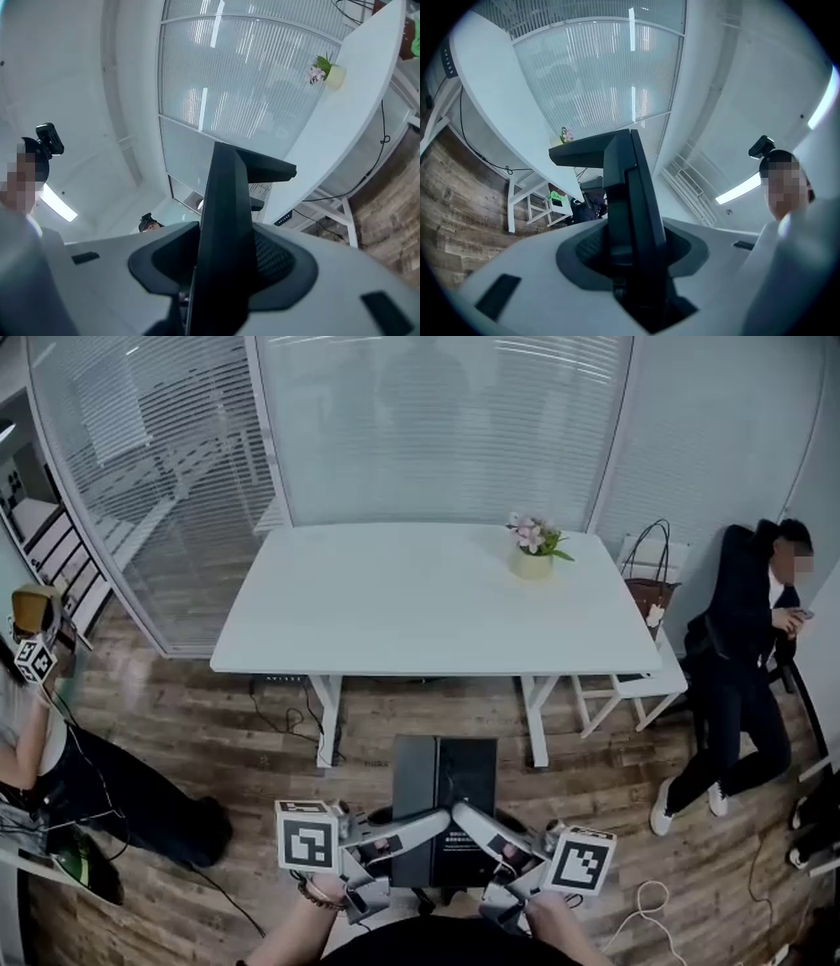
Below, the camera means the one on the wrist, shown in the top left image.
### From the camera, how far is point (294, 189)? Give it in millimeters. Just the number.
477

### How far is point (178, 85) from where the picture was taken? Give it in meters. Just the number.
1.070

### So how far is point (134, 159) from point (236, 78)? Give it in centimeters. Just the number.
275.1

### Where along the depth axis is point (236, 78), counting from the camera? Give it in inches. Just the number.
30.8

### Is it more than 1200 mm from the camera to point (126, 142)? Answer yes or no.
yes

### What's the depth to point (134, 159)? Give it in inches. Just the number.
103.0

